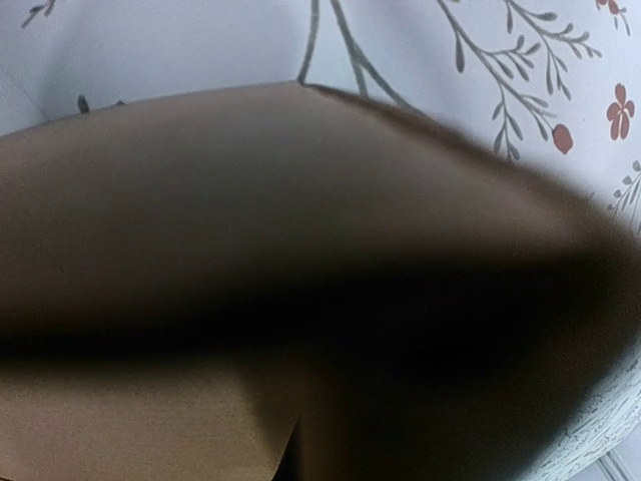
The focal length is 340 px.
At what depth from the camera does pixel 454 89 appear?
0.061m

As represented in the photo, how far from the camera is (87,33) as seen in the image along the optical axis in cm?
4.4

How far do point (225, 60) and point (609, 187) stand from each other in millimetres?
113

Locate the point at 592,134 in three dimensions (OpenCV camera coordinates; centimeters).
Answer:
(7.5, -2.9, 7.1)

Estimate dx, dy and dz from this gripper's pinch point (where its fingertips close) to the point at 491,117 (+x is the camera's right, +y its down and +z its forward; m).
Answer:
(0.036, -0.079, -0.028)

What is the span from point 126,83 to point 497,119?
0.248ft

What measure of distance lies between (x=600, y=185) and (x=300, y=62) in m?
0.094

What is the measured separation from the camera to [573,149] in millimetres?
73

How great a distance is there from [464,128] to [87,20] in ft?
0.254

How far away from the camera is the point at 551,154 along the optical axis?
0.072m

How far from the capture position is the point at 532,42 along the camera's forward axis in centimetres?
5.8

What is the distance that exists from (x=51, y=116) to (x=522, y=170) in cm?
10.4

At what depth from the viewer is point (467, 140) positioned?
0.067 m

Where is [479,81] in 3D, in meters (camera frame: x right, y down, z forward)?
(0.033, -0.033, 0.061)

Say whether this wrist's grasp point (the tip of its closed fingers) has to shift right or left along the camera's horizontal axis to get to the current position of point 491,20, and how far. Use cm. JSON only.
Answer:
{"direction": "right", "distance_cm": 3.4}

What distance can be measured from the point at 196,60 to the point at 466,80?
0.052 m

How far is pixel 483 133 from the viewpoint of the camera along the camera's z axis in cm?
6.7

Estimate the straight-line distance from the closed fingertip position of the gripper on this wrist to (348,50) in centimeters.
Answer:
9.5

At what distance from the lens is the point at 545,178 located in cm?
7.5

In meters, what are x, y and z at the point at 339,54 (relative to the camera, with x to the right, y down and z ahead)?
(0.003, -0.033, 0.055)

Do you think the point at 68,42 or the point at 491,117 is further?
the point at 491,117

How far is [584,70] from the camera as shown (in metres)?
0.062
